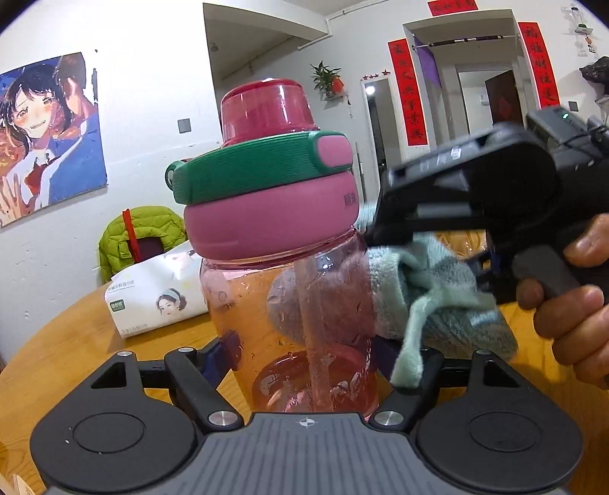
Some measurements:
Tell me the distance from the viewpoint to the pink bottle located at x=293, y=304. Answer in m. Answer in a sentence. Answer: The range from the camera to the pink bottle located at x=293, y=304 is 0.104 m.
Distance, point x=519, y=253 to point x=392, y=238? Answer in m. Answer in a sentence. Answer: The distance of point x=519, y=253 from point x=392, y=238 is about 0.082 m.
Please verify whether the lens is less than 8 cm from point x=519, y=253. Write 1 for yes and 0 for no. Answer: 0
